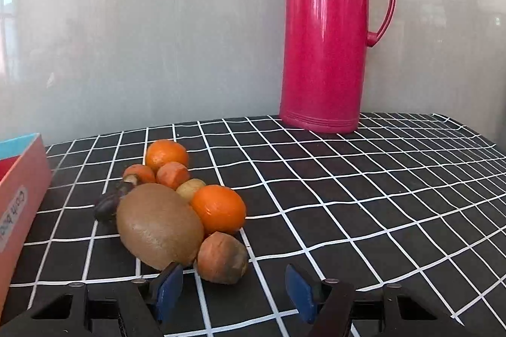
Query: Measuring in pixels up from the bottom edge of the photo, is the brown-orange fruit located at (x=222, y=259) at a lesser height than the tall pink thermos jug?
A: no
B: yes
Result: B: yes
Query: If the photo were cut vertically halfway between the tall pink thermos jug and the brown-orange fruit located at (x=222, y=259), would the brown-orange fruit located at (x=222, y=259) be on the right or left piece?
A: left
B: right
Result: A: left
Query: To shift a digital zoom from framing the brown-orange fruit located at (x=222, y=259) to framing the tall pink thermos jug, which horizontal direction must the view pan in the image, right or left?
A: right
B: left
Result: A: right
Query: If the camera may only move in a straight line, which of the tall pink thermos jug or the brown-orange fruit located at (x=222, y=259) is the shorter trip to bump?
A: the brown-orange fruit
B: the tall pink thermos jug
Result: A: the brown-orange fruit
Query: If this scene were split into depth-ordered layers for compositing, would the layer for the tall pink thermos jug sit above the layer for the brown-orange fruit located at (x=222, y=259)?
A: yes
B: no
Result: B: no
